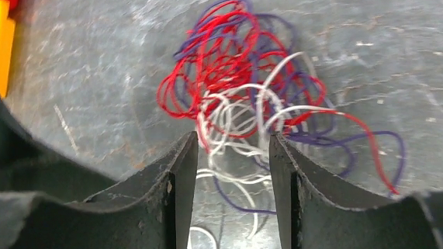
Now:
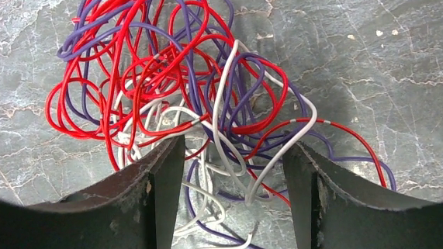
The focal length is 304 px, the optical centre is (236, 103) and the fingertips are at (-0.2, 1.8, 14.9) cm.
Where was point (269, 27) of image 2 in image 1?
[369, 37]
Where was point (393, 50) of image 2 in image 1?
out of view
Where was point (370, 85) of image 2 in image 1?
out of view
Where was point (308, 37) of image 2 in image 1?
[401, 49]
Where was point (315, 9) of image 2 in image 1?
[411, 29]
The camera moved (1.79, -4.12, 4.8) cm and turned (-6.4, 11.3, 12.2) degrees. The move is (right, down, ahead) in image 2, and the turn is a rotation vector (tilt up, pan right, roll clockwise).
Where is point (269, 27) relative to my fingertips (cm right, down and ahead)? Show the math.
Same point in image 1: (369, 37)
Lens distortion: small
Corrected for the turn = (369, 37) rotated by (6.4, -11.3, -12.2) degrees = (286, -14)
Parallax in y = -14 - 27 = -41 px
Pixels from centre = -14 - 103 = -117 px
Depth = (focal length * move down - pixels from centre * move ahead) / parallax = (304 * (-4.12) - (-117) * 4.8) / (-41) = (-1252.48 - (-561.6)) / (-41) = -690.88 / (-41) = 16.9 cm
Right of the camera = (x - centre x) * depth / focal length = (269 - 236) * 16.9 / 304 = 1.8 cm
Down from the camera = (y - centre y) * depth / focal length = (27 - 103) * 16.9 / 304 = -4.2 cm
From the fingertips = (right, down, depth) - fingertips = (1.8, -4.2, 16.9) - (-0.2, 1.8, 14.9) = (2.0, -6.0, 2.0) cm
Between the fingers? no
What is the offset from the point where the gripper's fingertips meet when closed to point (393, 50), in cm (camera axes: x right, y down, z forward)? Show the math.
Same point in image 1: out of view, so can't triangulate
Depth by eye: about 14.9 cm
Right of the camera = (x - centre x) * depth / focal length = (393 - 236) * 14.9 / 304 = 7.7 cm
Down from the camera = (y - centre y) * depth / focal length = (50 - 103) * 14.9 / 304 = -2.6 cm
From the fingertips = (right, down, depth) - fingertips = (7.7, -2.6, 14.9) - (-0.2, 1.8, 14.9) = (7.9, -4.4, 0.0) cm
Between the fingers? no
